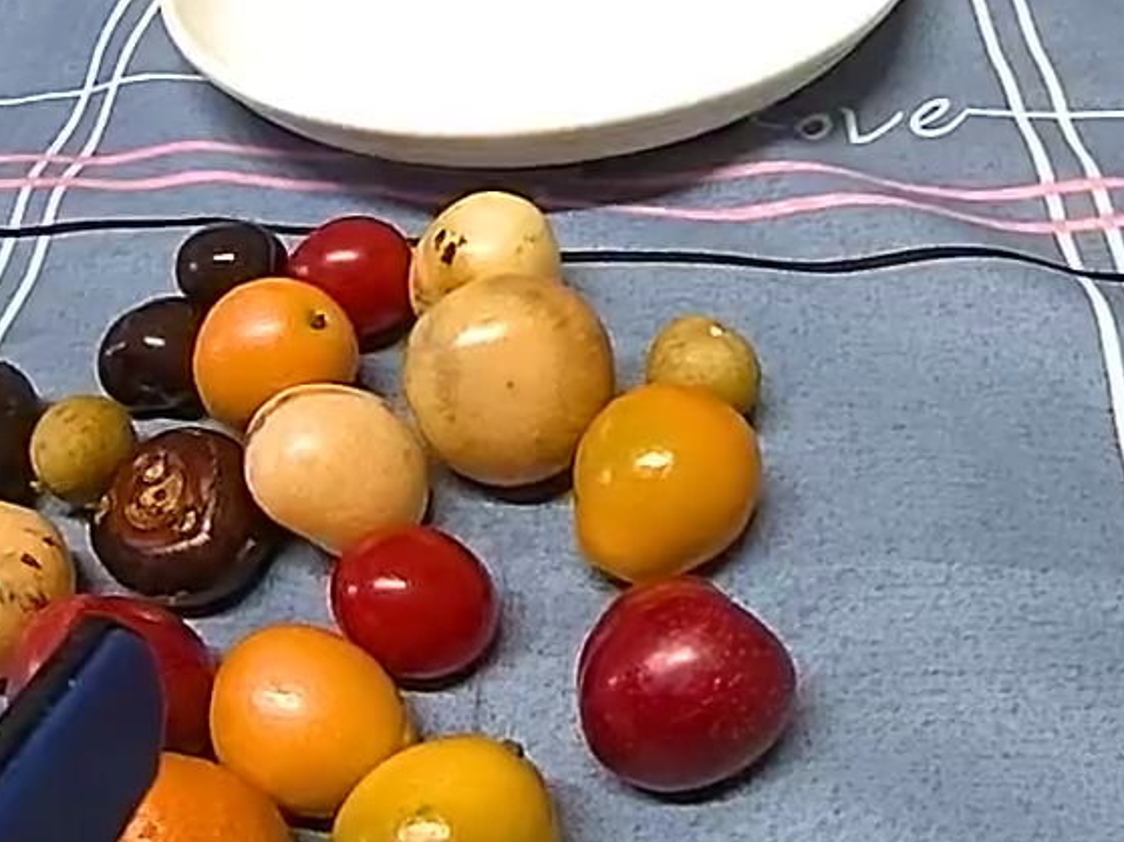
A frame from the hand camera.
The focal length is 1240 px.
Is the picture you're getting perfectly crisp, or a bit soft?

It's a bit soft, with fine details smoothed over, though the objects are still easy to make out.

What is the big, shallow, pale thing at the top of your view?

A white dish or plate

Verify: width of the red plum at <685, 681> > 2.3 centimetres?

yes

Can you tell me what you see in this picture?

I see an assortment of round, fruit-like items in red, orange, yellow, tan and dark brown on a blue-grey cloth with pink, white and black lines, with a white dish behind them and a dark blue object at the lower left.

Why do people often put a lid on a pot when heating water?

A lid traps heat and steam, so the water boils faster and uses less energy.

